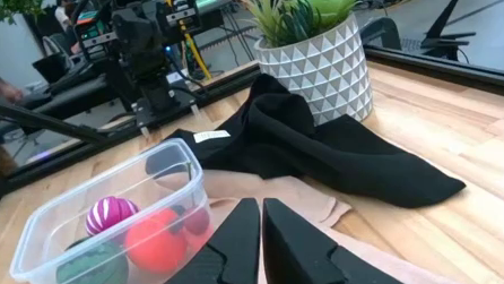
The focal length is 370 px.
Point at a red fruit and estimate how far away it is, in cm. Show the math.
Position in the image: (155, 242)
Edge pixels: (128, 255), (182, 234)
Size in pixels = √((182 - 128)² + (255 - 234)²) = 58 px
True size ≈ 4.9 cm
Depth = focal length · true size / size in pixels = 370 · 4.9 / 58 = 31.3 cm
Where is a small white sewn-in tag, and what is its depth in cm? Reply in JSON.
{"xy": [202, 136], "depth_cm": 44.7}
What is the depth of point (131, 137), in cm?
73.6
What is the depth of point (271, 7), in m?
0.448
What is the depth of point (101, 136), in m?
0.723
